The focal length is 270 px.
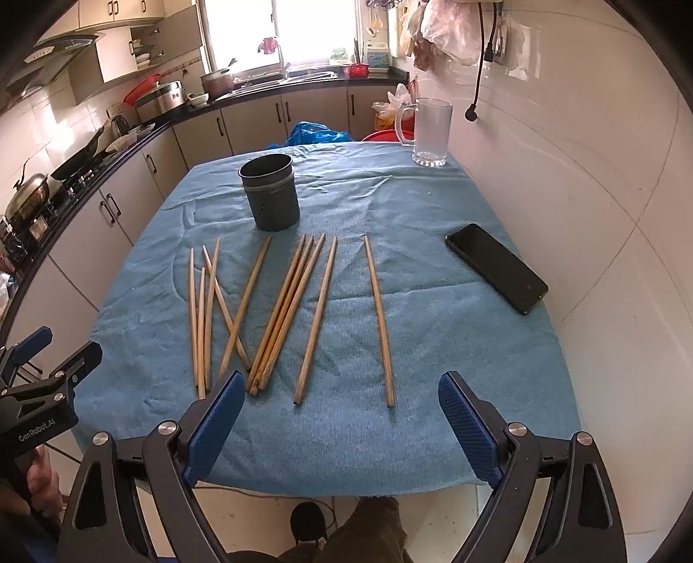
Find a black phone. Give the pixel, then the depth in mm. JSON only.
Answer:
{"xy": [498, 269], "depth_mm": 321}

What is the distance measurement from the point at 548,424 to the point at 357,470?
21.1 cm

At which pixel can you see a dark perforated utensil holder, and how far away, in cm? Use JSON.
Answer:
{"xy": [271, 193], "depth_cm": 34.2}

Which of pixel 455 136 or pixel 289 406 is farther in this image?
pixel 455 136

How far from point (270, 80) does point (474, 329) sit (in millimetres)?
2040

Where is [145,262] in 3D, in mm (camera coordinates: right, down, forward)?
(-354, -67, 382)

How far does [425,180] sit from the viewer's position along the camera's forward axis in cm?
47.4

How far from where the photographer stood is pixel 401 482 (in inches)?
7.50

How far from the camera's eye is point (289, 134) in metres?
1.339

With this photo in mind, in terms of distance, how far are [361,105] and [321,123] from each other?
25.6 centimetres

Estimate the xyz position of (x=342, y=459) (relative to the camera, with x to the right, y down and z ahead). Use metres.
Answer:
(0.001, 0.142, 0.206)

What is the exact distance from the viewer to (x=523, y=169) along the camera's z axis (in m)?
0.443

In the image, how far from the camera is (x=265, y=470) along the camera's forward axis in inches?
7.88

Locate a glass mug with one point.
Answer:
[429, 132]

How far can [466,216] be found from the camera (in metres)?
0.405

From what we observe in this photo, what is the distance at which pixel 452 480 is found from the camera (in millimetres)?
186

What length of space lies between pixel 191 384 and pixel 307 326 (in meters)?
0.152

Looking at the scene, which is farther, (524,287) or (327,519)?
(327,519)

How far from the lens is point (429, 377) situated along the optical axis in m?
0.250

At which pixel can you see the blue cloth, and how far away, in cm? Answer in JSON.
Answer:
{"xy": [433, 347], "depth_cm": 27.0}

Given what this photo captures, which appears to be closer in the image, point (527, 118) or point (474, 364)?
point (474, 364)
